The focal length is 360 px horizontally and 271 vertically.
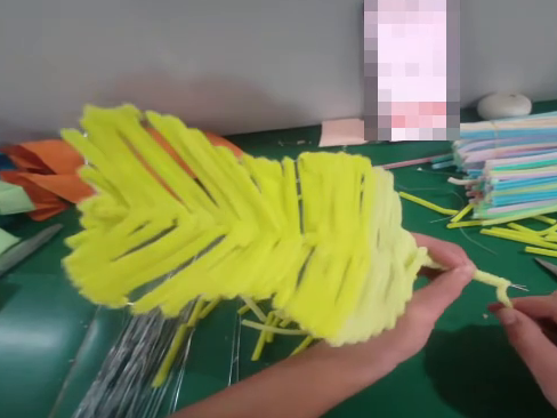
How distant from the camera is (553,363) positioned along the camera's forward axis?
147 mm

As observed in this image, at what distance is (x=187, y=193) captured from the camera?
183mm

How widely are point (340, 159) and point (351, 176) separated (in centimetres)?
1.3

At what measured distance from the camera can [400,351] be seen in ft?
0.601

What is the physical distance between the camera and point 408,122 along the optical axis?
1.616 feet

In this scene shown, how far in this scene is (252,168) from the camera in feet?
0.642

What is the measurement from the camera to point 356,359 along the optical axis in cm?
18.7

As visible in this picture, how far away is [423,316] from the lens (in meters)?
0.180

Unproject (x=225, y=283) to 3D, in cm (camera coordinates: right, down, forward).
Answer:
(-2.3, 4.4, 16.6)

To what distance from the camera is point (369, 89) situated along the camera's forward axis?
0.417 m

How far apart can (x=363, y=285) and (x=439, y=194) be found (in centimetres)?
23.4

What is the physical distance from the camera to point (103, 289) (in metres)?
0.154

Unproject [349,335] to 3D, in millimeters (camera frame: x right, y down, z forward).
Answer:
(34, 83, 166)

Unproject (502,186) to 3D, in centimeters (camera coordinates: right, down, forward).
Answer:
(19.8, -3.2, 30.0)

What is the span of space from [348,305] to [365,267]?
1.14 inches
